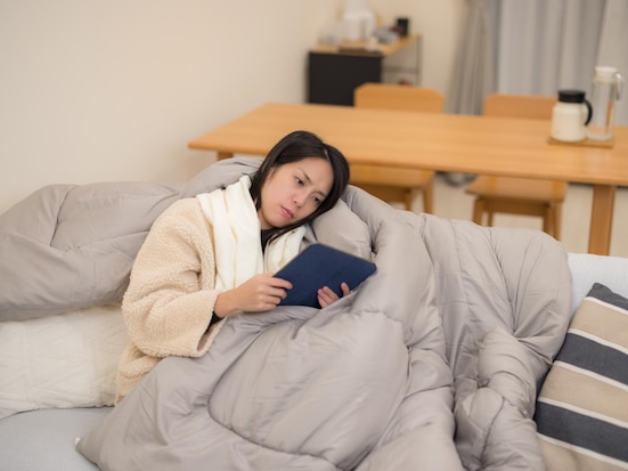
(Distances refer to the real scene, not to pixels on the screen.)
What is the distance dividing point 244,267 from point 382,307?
35 cm

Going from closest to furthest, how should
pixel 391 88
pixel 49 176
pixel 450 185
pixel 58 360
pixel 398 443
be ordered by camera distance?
pixel 398 443, pixel 58 360, pixel 49 176, pixel 391 88, pixel 450 185

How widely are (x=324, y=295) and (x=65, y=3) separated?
4.78ft

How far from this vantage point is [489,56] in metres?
4.78

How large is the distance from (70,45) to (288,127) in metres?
0.95

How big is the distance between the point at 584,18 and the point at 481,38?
584 mm

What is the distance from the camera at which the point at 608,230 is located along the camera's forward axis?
9.14ft

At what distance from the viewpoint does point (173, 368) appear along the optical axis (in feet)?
5.59

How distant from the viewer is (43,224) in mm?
2016

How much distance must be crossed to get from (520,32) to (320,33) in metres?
1.19

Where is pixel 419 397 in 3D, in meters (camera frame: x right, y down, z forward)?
(0.23, 0.34, 1.70)

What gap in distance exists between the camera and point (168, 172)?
3.36 meters

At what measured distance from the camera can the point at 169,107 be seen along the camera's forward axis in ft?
10.8

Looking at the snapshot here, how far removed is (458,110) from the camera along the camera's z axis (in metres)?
4.85

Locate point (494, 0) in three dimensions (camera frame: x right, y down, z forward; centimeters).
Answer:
(107, -139, 476)

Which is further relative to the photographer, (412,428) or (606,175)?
(606,175)

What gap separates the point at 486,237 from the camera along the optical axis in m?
2.05

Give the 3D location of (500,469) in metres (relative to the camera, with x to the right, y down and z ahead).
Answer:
(0.36, 0.45, 1.53)

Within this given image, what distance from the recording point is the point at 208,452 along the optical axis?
1606mm

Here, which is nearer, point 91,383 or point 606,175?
point 91,383

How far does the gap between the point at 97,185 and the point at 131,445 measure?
2.55ft

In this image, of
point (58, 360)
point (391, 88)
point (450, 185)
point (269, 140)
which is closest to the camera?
point (58, 360)
